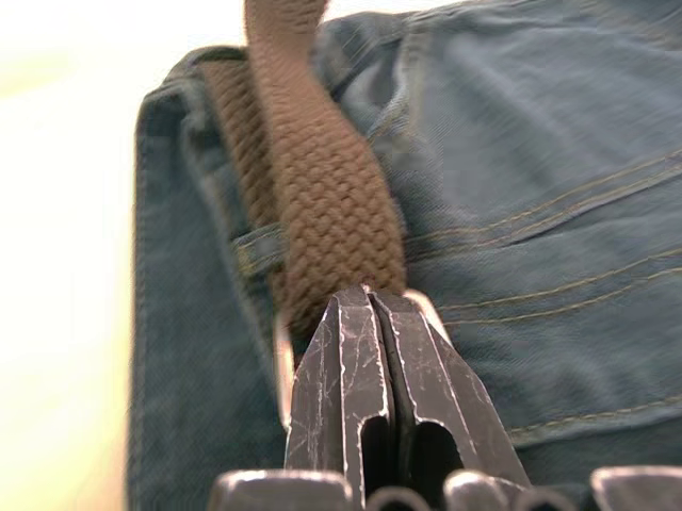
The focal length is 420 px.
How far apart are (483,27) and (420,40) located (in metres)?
0.04

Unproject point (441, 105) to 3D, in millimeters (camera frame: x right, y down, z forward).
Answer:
(46, -69, 193)

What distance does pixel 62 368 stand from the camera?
0.11 metres

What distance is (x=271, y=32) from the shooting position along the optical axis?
0.15m

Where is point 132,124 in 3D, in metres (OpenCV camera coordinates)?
(-0.089, -0.056, 0.175)

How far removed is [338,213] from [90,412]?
0.08m

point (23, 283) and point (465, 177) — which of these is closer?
point (23, 283)

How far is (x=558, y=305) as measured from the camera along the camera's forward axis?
0.12 metres

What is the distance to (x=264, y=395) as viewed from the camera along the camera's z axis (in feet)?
0.36

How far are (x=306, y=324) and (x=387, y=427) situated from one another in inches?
1.88

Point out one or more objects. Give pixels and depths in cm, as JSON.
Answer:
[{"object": "silver buckle", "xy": [285, 367], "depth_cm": 10.2}]

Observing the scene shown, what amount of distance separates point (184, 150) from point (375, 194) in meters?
0.08

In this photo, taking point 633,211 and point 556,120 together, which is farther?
point 556,120

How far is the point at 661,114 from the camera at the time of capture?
0.18m

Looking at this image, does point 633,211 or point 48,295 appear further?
point 633,211

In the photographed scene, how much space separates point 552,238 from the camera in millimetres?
139

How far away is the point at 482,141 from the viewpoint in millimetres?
176

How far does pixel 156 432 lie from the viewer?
0.10 metres
